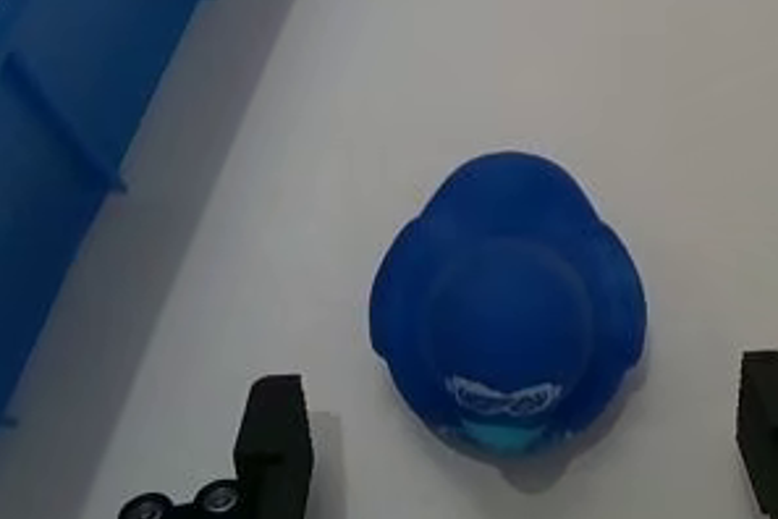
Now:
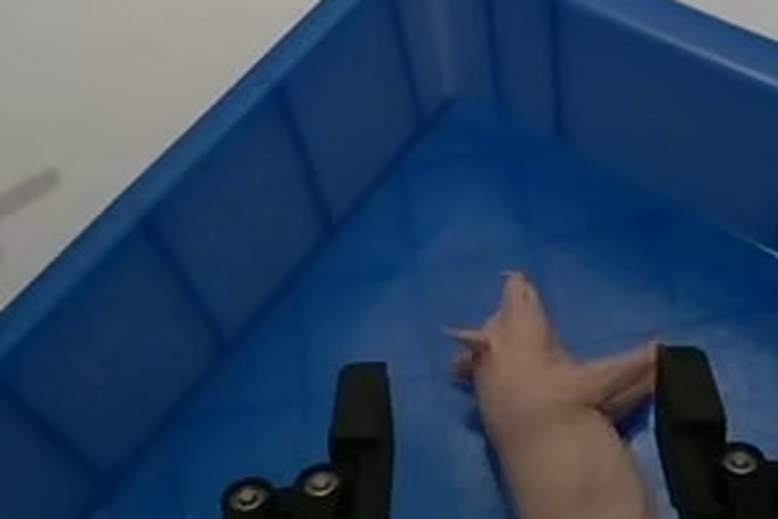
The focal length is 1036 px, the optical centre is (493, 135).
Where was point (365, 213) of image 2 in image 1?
out of view
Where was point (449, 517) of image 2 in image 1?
out of view
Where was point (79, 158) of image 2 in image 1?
out of view
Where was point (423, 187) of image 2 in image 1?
out of view
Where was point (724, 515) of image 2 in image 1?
on the gripper
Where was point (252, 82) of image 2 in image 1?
out of view
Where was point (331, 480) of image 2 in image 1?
on the gripper
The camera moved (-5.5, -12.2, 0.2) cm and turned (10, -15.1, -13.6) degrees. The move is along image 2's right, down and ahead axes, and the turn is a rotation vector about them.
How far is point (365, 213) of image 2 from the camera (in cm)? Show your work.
Same point in image 1: out of view, so can't triangulate
Estimated depth ≈ 31.7 cm
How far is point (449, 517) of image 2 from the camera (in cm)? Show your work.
Same point in image 1: out of view, so can't triangulate
Estimated depth ≈ 26.0 cm
